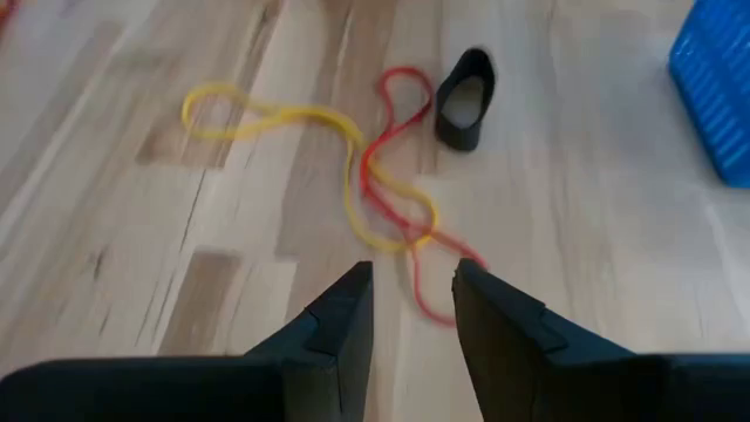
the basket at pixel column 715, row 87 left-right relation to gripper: right
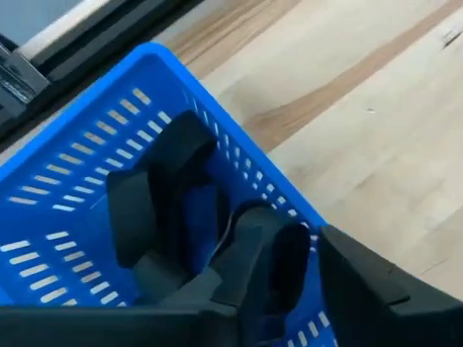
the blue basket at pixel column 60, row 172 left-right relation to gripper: left
